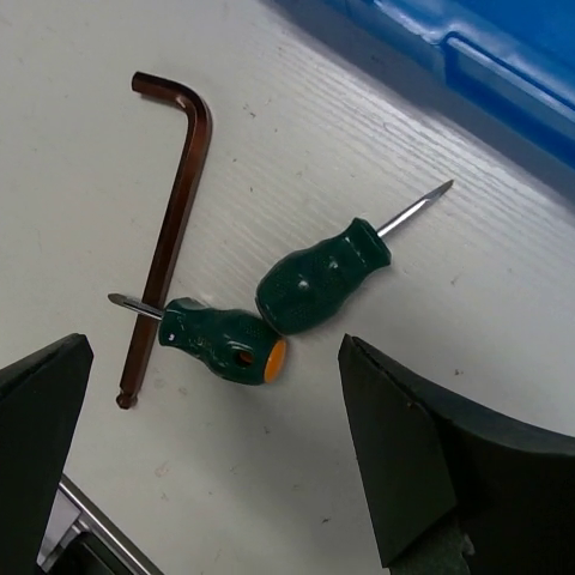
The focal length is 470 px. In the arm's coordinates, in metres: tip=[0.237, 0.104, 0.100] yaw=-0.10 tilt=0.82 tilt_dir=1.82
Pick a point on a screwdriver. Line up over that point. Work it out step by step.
Screwdriver: pixel (303, 290)
Going straight down, the gripper lands at: (267, 316)
Gap right in the image: about 0.015 m
Gap up in the image: about 0.012 m
Image right, in the arm's axes = (cos(yaw), sin(yaw)) = (cos(-0.10), sin(-0.10)) = (0.995, -0.100)
Image up, in the arm's axes = (-sin(yaw), cos(yaw)) = (0.100, 0.995)
Move = gap right * image right + gap up * image up = 0.015 * (0.995, -0.100) + 0.012 * (0.100, 0.995) = (0.016, 0.010) m
Target = tip + move = (0.237, 0.104) + (0.016, 0.010) = (0.253, 0.114) m
Length of the move = sqrt(0.016^2 + 0.010^2) = 0.019 m
Already lined up (within 0.02 m)? 0.019 < 0.02, so yes
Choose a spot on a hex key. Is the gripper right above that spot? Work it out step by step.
Hex key: pixel (159, 89)
Going straight down, the gripper lands at: (267, 316)
Gap right in the image: about -0.063 m
Gap up in the image: about 0.107 m
Image right, in the arm's axes = (cos(yaw), sin(yaw)) = (cos(-0.10), sin(-0.10)) = (0.995, -0.100)
Image up, in the arm's axes = (-sin(yaw), cos(yaw)) = (0.100, 0.995)
Move = gap right * image right + gap up * image up = -0.063 * (0.995, -0.100) + 0.107 * (0.100, 0.995) = (-0.052, 0.113) m
Target = tip + move = (0.237, 0.104) + (-0.052, 0.113) = (0.185, 0.217) m
Length of the move = sqrt((-0.052)^2 + 0.113^2) = 0.124 m
Lined up (within 0.02 m)? 0.124 >= 0.02, so no
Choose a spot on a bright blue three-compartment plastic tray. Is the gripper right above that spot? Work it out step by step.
Bright blue three-compartment plastic tray: pixel (533, 60)
Going straight down, the gripper lands at: (267, 316)
Gap right in the image: about 0.089 m
Gap up in the image: about 0.088 m
Image right, in the arm's axes = (cos(yaw), sin(yaw)) = (cos(-0.10), sin(-0.10)) = (0.995, -0.100)
Image up, in the arm's axes = (-sin(yaw), cos(yaw)) = (0.100, 0.995)
Move = gap right * image right + gap up * image up = 0.089 * (0.995, -0.100) + 0.088 * (0.100, 0.995) = (0.097, 0.079) m
Target = tip + move = (0.237, 0.104) + (0.097, 0.079) = (0.334, 0.183) m
Length of the move = sqrt(0.097^2 + 0.079^2) = 0.125 m
Lined up (within 0.02 m)? 0.125 >= 0.02, so no
